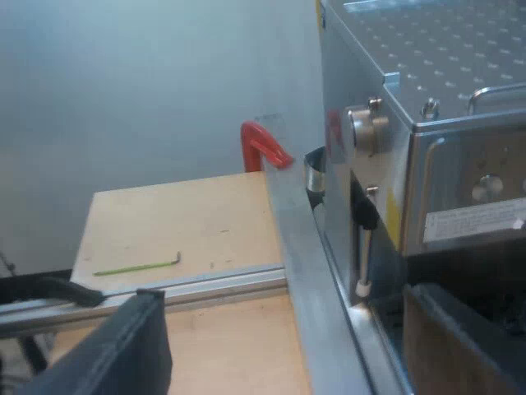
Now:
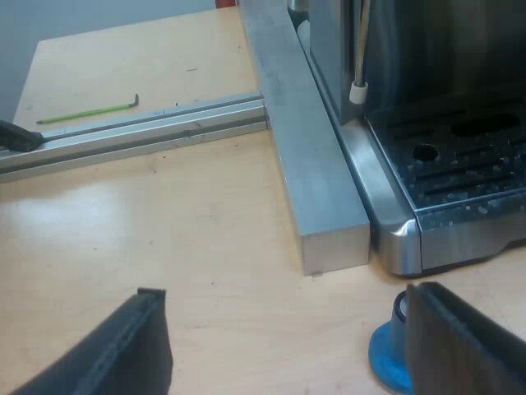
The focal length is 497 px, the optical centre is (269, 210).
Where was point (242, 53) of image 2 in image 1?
[266, 218]
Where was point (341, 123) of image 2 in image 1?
[349, 305]
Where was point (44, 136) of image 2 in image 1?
[104, 294]
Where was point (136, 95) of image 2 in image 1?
[178, 253]
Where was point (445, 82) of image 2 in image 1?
[432, 279]
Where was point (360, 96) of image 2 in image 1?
[364, 291]
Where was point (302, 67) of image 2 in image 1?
[317, 248]
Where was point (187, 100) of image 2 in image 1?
[221, 261]
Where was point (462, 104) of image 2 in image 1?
hidden
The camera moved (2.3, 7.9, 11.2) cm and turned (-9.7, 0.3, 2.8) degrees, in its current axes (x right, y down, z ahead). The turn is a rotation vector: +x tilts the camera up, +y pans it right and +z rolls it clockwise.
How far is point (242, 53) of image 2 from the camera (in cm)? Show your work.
In image 1: (266, 218)
Lens distortion: small
Without the rotation = (266, 218) rotated by (9.7, -0.3, -2.8) degrees = (262, 133)
Shift in y = 133 - 53 = 80 px
Pixels from centre = 133 - 210 = -77 px
Depth = (focal length · move down - pixels from centre · move ahead) / shift = (497 · 7.9 - (-77) · 11.2) / 80 = (3926.3 - (-862.4)) / 80 = 4788.7 / 80 = 59.9 cm
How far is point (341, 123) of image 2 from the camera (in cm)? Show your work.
In image 1: (349, 305)
Lens distortion: small
Without the rotation = (349, 305) rotated by (9.7, -0.3, -2.8) degrees = (347, 216)
Shift in y = 216 - 123 = 93 px
Pixels from centre = 216 - 210 = 6 px
Depth = (focal length · move down - pixels from centre · move ahead) / shift = (497 · 7.9 - 6 · 11.2) / 93 = (3926.3 - 67.2) / 93 = 3859.1 / 93 = 41.5 cm
